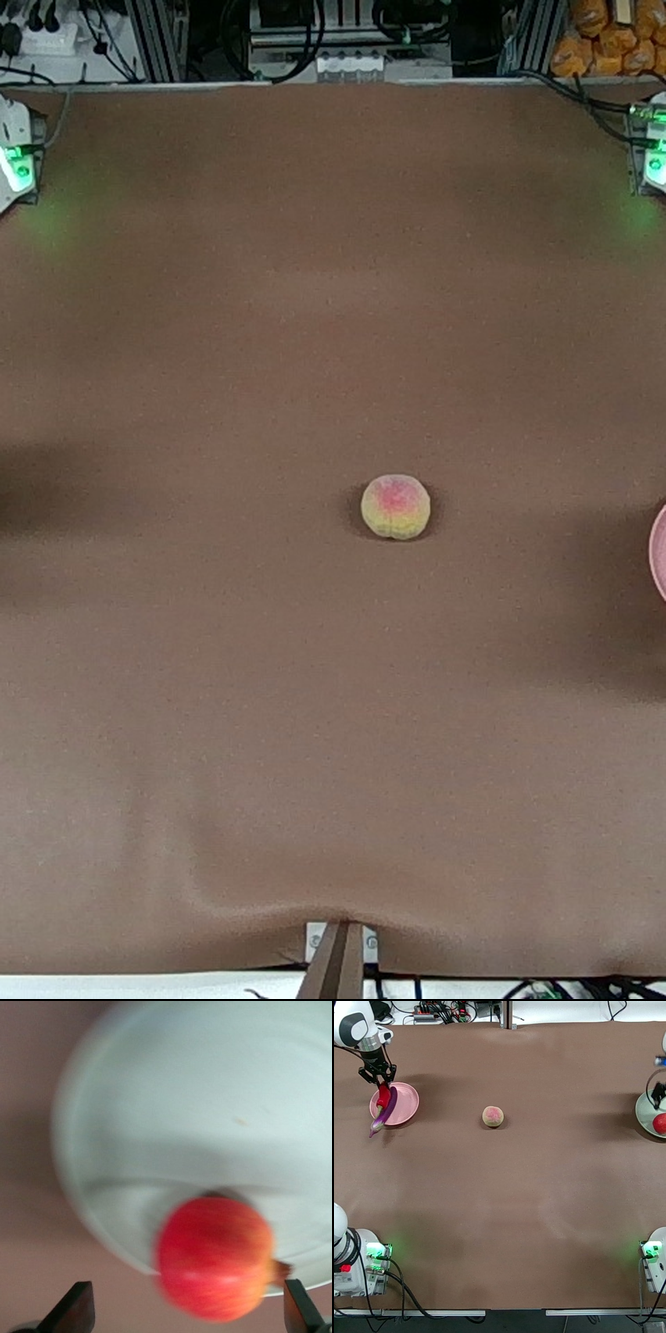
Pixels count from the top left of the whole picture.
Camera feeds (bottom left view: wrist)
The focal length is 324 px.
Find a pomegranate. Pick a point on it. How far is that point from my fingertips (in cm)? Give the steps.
Where the fingertips would meet: at (189, 1286), depth ≈ 16.4 cm
Pomegranate: at (212, 1258), depth ≈ 17.7 cm
Forward = object depth - fingertip depth = 17.7 - 16.4 = 1.3 cm
Right of the fingertips ≈ 1.2 cm
Down from the fingertips ≈ -1.1 cm
Straight-line distance = √(forward² + right² + down²) = √(1.3² + 1.2² + (-1.1)²) = 2.1 cm
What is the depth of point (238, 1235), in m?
0.182
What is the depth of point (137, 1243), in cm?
23.5
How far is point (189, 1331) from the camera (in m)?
0.327
